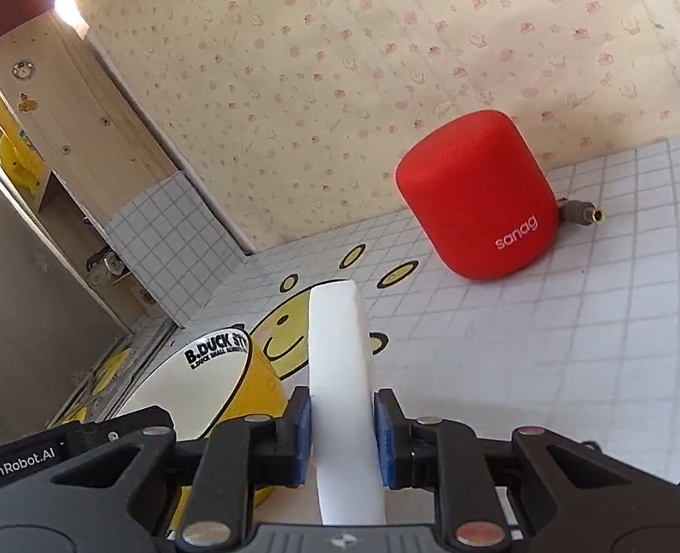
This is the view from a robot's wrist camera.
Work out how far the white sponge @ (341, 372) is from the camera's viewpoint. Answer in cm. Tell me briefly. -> About 13.4 cm.
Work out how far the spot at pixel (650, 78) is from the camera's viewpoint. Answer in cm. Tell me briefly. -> About 23.5 cm.
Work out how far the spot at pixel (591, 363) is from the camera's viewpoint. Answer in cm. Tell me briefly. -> About 17.1 cm.
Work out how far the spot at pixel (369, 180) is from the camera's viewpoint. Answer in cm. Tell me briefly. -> About 43.5 cm.
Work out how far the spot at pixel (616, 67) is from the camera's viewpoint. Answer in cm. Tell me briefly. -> About 24.4 cm.
